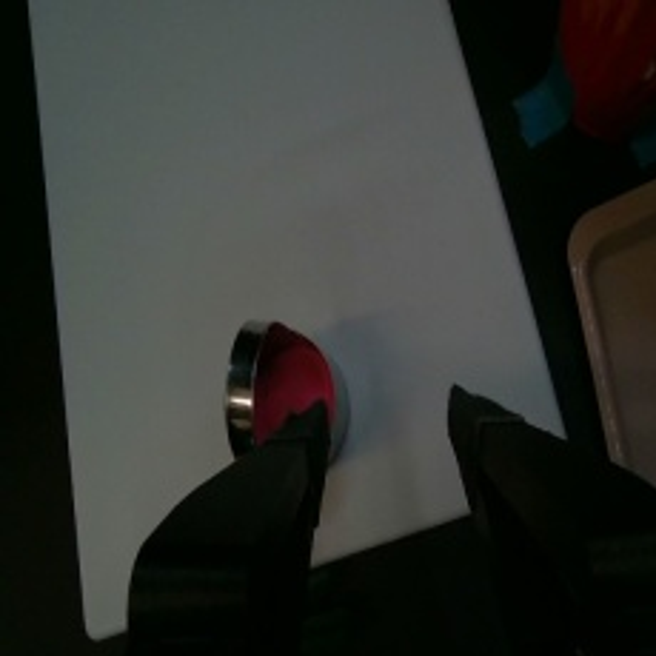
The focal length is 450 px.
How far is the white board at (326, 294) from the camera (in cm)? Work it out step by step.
Real size ~ 27.3 cm
Edge pixels: (57, 320), (520, 277)
Apparent size = sqrt((520 - 57)**2 + (320 - 277)**2) = 465 px
Distance = focal length * real size / apparent size = 450 * 27.3 / 465 = 26.4 cm
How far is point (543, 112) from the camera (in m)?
0.237
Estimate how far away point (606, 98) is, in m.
0.201
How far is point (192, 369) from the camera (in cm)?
25.2
